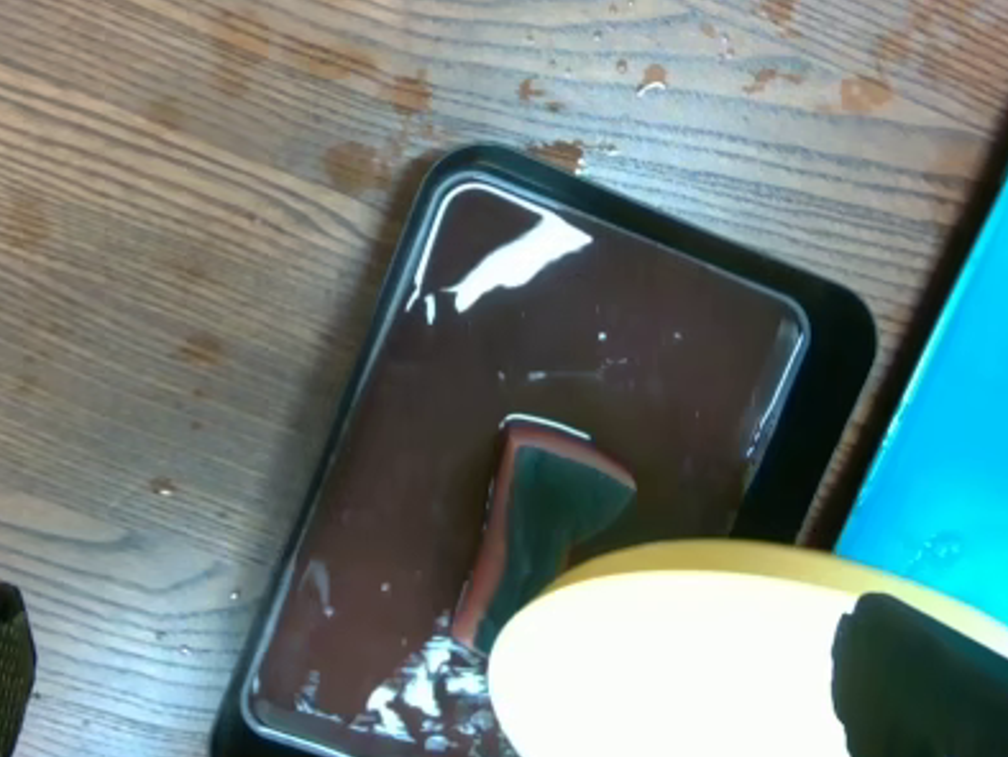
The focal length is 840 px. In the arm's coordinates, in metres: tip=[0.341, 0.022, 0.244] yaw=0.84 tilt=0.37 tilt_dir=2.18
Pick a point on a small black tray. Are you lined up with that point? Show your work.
Small black tray: at (766, 522)
Where the gripper would land: (379, 361)
Error right in the picture ≈ 0.162 m
Error up in the picture ≈ -0.068 m
Picture right, in the arm's axes = (cos(yaw), sin(yaw)) = (cos(0.84), sin(0.84)) = (0.667, 0.745)
Picture up, in the arm's axes = (-sin(yaw), cos(yaw)) = (-0.745, 0.667)
Move = error right × picture right + error up × picture up = 0.162 × (0.667, 0.745) + (-0.068) × (-0.745, 0.667) = (0.159, 0.075) m
Target = tip + move = (0.341, 0.022) + (0.159, 0.075) = (0.500, 0.097) m
Distance to move = √(0.159² + 0.075²) = 0.176 m
Lined up (within 0.02 m)? 0.176 ≥ 0.02, so no
